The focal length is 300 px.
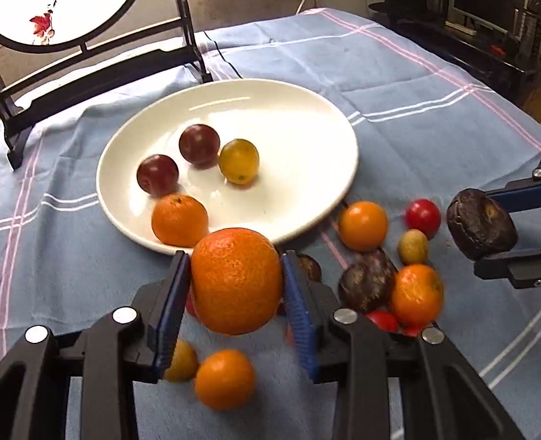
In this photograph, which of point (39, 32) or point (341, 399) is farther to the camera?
point (39, 32)

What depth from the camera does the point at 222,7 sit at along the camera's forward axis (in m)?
0.93

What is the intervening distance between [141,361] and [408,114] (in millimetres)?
392

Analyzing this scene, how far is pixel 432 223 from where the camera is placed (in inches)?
8.50

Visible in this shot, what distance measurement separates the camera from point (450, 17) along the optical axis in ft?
3.55

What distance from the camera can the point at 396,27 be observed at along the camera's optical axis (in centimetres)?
102.9

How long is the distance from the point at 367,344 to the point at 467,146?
0.34 m

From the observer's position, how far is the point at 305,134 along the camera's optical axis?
12.34 inches

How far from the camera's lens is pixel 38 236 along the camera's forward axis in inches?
8.93

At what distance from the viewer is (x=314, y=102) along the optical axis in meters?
0.32

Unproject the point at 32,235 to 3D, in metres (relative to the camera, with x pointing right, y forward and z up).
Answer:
(-0.250, 0.243, -0.025)

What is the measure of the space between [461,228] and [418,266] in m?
0.06

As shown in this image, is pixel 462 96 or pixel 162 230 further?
pixel 462 96

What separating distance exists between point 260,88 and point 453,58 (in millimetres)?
925

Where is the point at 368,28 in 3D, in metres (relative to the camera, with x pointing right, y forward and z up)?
(0.234, 0.541, 0.413)

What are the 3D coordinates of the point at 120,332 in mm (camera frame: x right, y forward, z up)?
(-39, 69, -31)

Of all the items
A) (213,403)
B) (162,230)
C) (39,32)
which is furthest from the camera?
(39,32)

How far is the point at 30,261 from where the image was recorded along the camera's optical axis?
0.734 ft

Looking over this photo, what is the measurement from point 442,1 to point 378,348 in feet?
5.67

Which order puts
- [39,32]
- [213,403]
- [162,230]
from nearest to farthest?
1. [213,403]
2. [162,230]
3. [39,32]

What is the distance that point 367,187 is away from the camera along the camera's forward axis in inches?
10.53

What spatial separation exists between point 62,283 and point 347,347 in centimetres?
24.2
